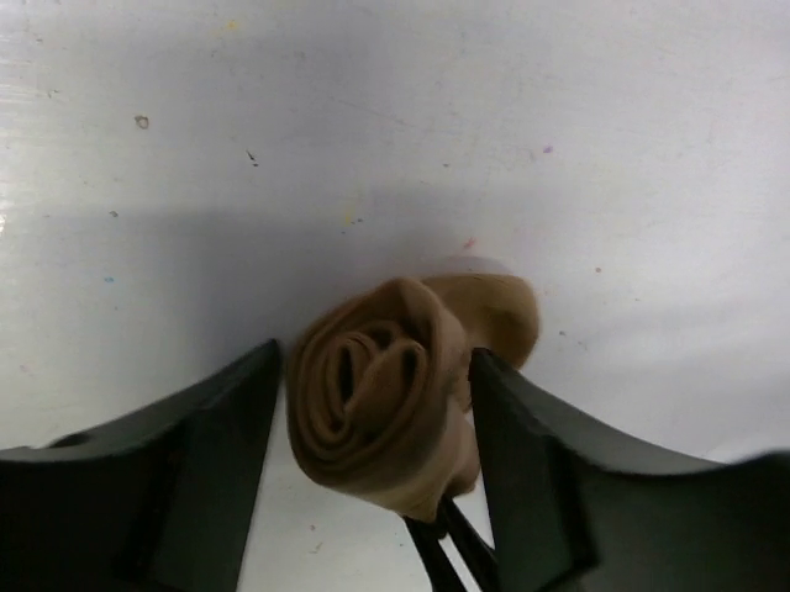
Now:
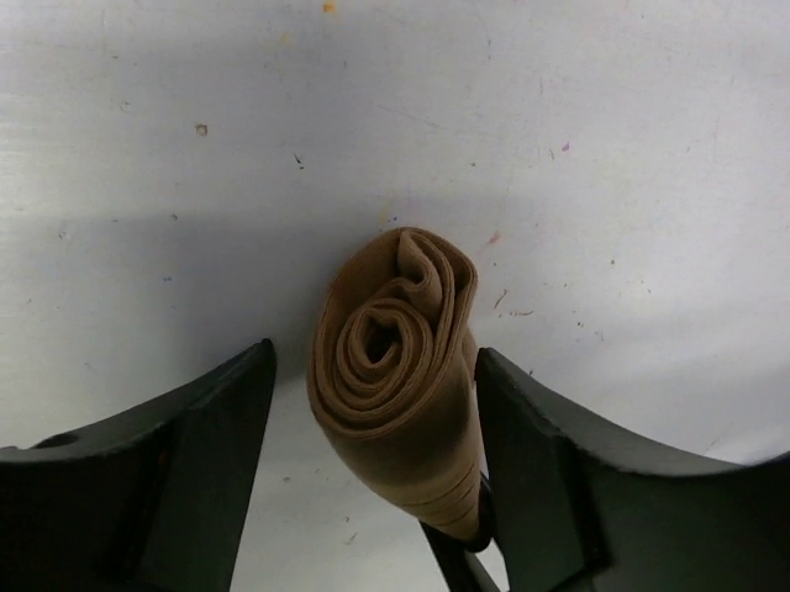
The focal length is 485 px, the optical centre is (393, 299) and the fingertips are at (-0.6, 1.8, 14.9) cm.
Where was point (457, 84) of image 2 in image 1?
[427, 79]
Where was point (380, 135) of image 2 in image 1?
[343, 131]
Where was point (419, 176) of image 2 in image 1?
[386, 177]
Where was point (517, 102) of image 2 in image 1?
[494, 101]
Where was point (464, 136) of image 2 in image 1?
[436, 135]
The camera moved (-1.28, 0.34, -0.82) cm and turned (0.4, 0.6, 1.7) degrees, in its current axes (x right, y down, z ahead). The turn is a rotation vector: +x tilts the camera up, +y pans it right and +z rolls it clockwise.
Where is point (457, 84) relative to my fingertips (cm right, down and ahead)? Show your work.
Same point in image 1: (427, 79)
Lens distortion: small
Without the rotation = (427, 79) rotated by (-0.4, -0.6, -1.7) degrees = (415, 82)
Disparity in x = 415 - 457 = -42 px
Pixels from centre = 415 - 393 = 22 px
Depth = (focal length * move right - pixels from centre * move ahead) / disparity = (485 * (-1.28) - 22 * (-0.82)) / (-42) = (-620.8 - (-18.04)) / (-42) = -602.76 / (-42) = 14.4 cm
Right of the camera = (x - centre x) * depth / focal length = (457 - 393) * 14.4 / 485 = 1.9 cm
Down from the camera = (y - centre y) * depth / focal length = (84 - 299) * 14.4 / 485 = -6.4 cm
Offset = (right, down, depth) - fingertips = (1.9, -6.4, 14.4) - (-0.6, 1.8, 14.9) = (2.5, -8.2, -0.5) cm
Would the fingertips close on that exact spot? no
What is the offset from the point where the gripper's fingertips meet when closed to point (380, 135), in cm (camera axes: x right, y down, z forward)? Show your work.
Same point in image 1: (343, 131)
Lens distortion: small
Without the rotation = (343, 131) rotated by (-0.4, -0.6, -1.7) degrees = (333, 136)
Disparity in x = 333 - 380 = -47 px
Pixels from centre = 333 - 393 = -60 px
Depth = (focal length * move right - pixels from centre * move ahead) / disparity = (485 * (-1.28) - (-60) * (-0.82)) / (-47) = (-620.8 - 49.2) / (-47) = -670 / (-47) = 14.3 cm
Right of the camera = (x - centre x) * depth / focal length = (380 - 393) * 14.3 / 485 = -0.4 cm
Down from the camera = (y - centre y) * depth / focal length = (135 - 299) * 14.3 / 485 = -4.8 cm
Offset = (right, down, depth) - fingertips = (-0.4, -4.8, 14.3) - (-0.6, 1.8, 14.9) = (0.2, -6.6, -0.6) cm
Would the fingertips close on that exact spot? no
